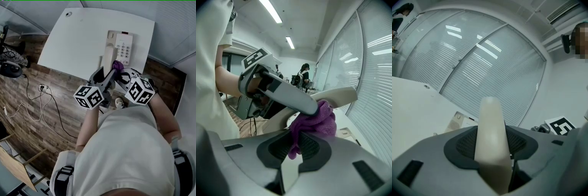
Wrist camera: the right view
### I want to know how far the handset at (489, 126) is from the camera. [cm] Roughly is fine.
Roughly 9 cm from the viewpoint.

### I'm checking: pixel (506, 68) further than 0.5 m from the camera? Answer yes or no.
yes

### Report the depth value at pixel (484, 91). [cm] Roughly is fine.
I'd estimate 63 cm.

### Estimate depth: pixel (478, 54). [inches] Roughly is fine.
23 in.

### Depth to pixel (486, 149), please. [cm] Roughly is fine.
Pixel (486, 149) sits about 6 cm away.

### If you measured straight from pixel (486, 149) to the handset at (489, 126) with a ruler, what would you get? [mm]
The distance is about 35 mm.

